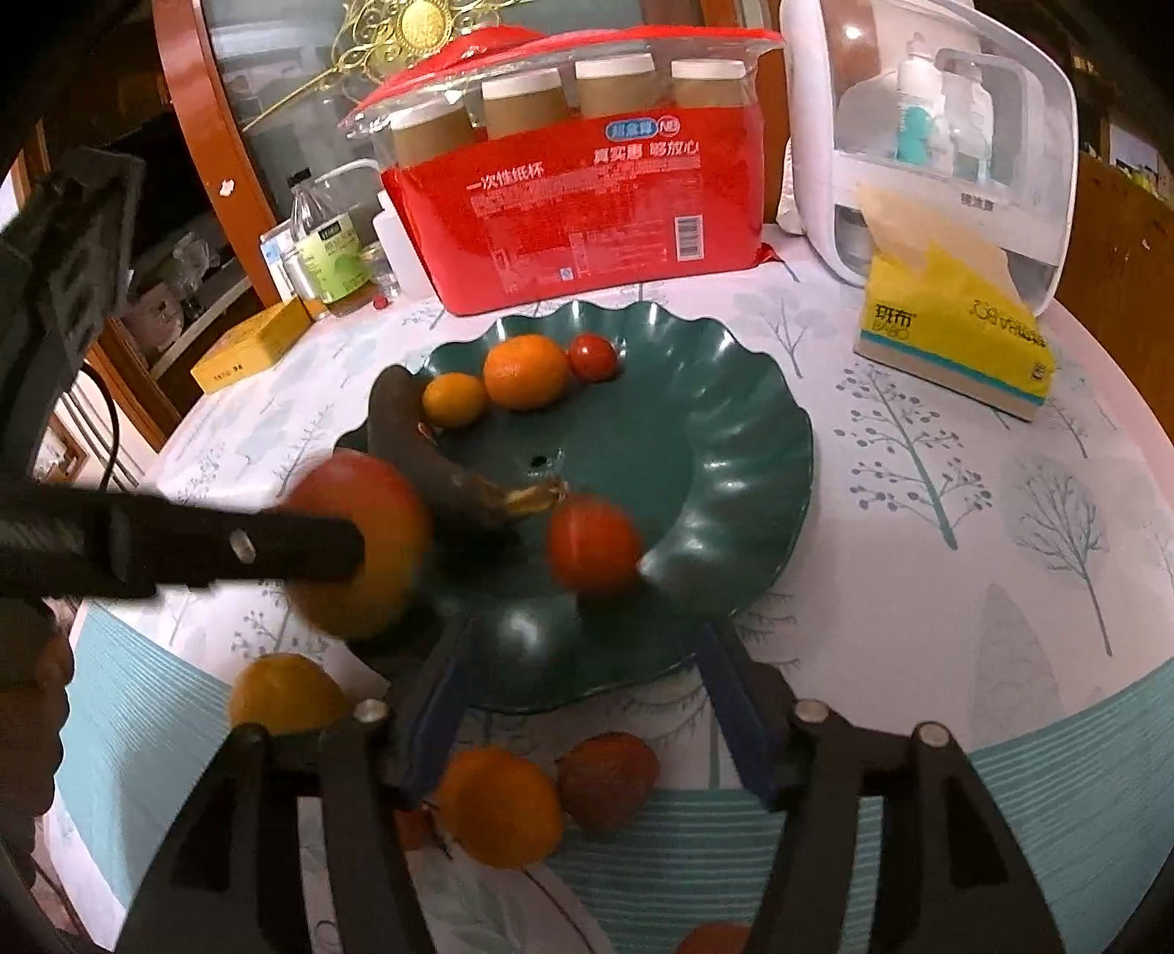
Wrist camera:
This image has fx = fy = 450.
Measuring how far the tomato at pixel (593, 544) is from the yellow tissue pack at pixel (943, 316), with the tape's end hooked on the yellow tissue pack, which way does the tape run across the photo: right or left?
Left
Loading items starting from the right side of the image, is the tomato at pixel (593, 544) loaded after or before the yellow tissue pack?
After
